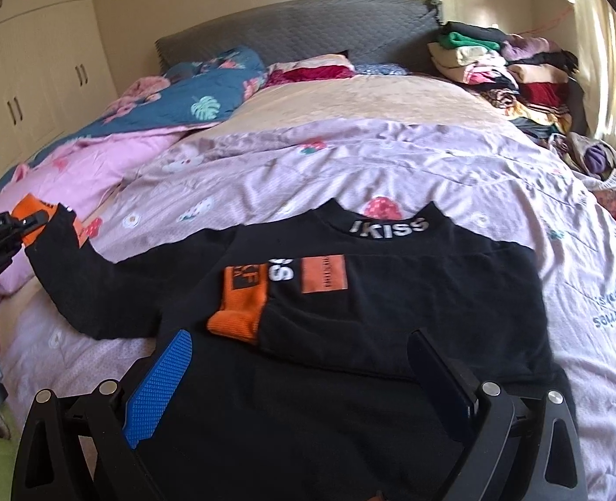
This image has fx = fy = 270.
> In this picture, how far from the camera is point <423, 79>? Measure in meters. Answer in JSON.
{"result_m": 1.198}
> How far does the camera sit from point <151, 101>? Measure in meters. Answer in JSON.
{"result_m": 0.715}
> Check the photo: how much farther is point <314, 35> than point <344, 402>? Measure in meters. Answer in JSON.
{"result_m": 1.208}
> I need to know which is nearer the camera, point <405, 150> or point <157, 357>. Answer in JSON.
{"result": "point <157, 357>"}
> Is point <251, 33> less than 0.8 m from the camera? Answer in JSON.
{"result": false}
